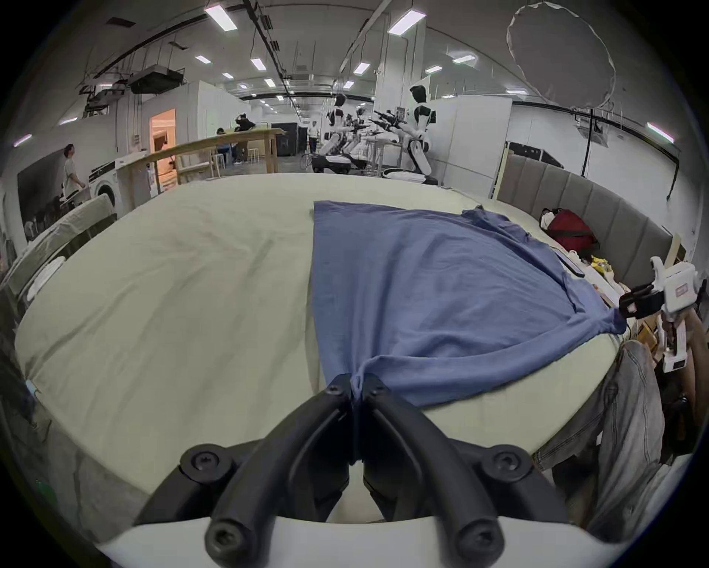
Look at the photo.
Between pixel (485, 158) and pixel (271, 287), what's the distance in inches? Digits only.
128.0
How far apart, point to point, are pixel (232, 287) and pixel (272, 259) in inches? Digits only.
2.8
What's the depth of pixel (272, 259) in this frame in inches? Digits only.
10.5
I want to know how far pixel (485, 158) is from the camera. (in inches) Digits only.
86.6
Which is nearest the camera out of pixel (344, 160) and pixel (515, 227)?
pixel (515, 227)
